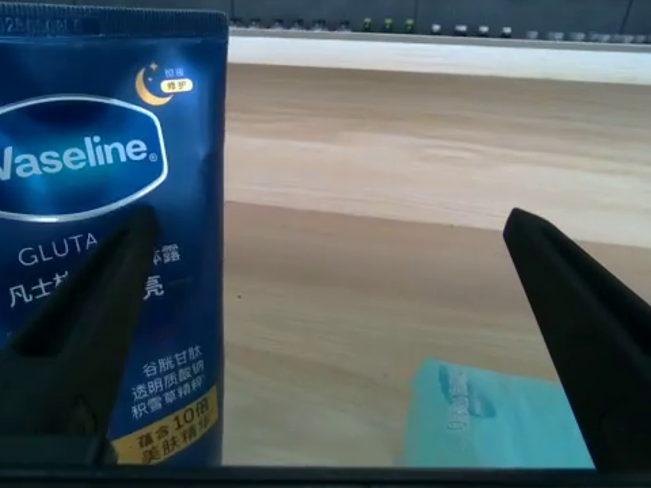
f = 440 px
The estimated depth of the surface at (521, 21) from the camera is 169.9 cm.
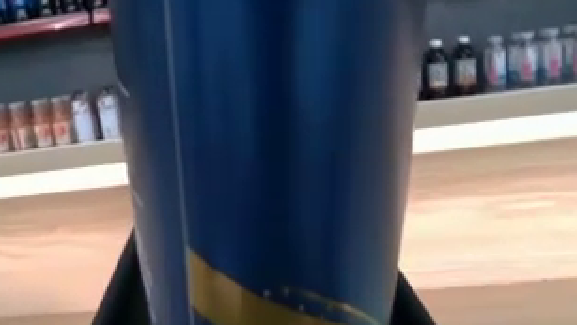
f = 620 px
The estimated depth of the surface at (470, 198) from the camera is 52.7 cm.
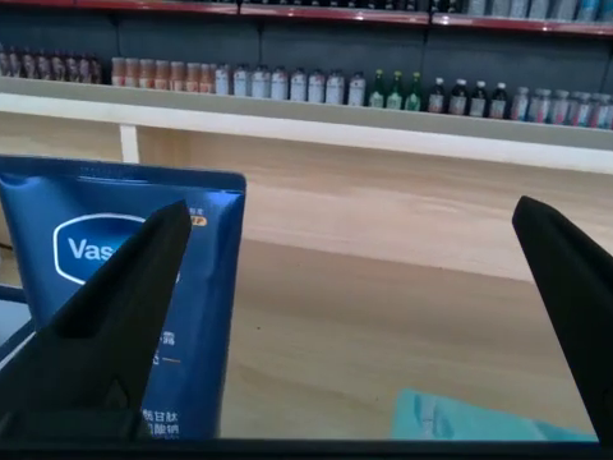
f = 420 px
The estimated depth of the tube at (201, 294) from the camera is 15.5 cm.
